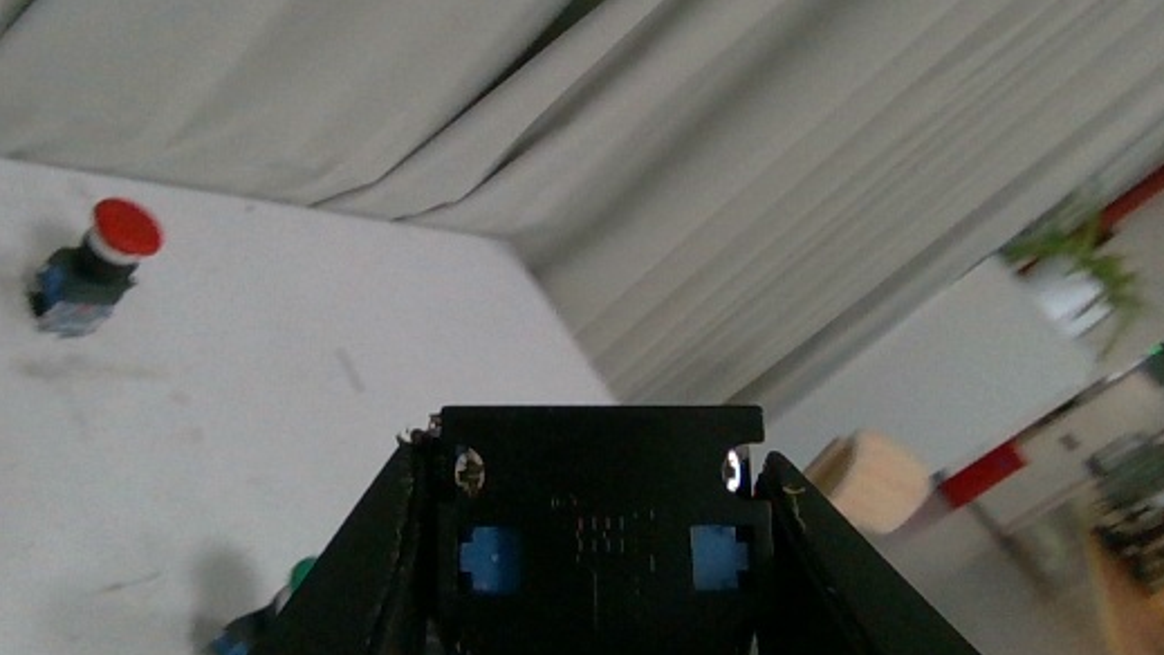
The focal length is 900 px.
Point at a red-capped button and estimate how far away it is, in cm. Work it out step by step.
Position in the image: (126, 225)
Edge pixels: (100, 201), (153, 254)
Size in pixels = sqrt((153 - 100)^2 + (254 - 201)^2) = 75 px
Physical size ≈ 3.7 cm
Distance = focal length * physical size / size in pixels = 900 * 3.7 / 75 = 44.4 cm
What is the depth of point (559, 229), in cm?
102.9
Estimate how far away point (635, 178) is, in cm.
99.4
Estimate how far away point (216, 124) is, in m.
0.59
